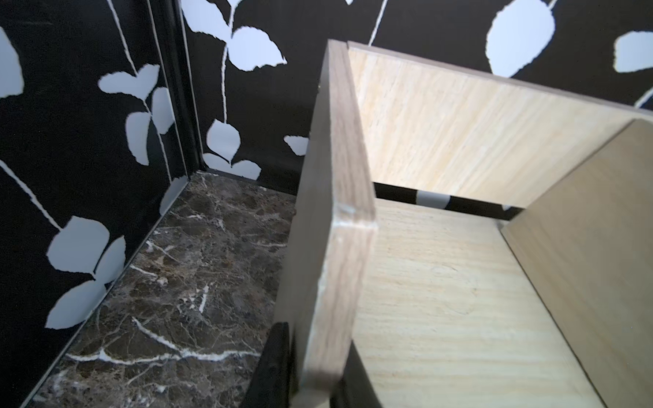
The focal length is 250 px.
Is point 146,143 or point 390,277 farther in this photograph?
point 146,143

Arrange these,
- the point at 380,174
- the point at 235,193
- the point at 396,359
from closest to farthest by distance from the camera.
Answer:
1. the point at 396,359
2. the point at 380,174
3. the point at 235,193

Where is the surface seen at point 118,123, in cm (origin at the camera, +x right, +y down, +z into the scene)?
(-29.6, -10.7, 32.7)

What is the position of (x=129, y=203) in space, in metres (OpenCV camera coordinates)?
(-0.329, -0.001, 0.389)

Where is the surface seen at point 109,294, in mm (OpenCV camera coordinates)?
(-321, 125, 347)

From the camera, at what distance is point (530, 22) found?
1.034 ft

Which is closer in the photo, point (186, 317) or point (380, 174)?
point (380, 174)

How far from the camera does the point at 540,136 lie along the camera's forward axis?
0.561 feet

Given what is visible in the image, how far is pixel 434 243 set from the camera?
219 mm

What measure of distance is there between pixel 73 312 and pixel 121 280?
0.065m

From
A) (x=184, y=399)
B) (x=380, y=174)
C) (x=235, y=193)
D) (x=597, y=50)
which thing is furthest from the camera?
(x=235, y=193)

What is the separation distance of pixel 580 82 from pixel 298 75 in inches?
15.64

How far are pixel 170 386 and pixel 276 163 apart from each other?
381mm

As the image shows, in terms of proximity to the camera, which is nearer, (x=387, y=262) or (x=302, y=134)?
(x=387, y=262)

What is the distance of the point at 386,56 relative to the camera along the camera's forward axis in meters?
0.134

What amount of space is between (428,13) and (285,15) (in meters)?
0.192

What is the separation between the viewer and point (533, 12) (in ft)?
1.011

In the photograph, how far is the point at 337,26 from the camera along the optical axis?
0.340 m

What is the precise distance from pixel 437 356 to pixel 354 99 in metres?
0.155

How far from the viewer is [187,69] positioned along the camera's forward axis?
403 mm

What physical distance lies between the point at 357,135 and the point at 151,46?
43.5cm

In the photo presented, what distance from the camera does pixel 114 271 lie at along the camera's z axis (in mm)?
394

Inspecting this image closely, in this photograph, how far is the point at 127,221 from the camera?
0.393 m
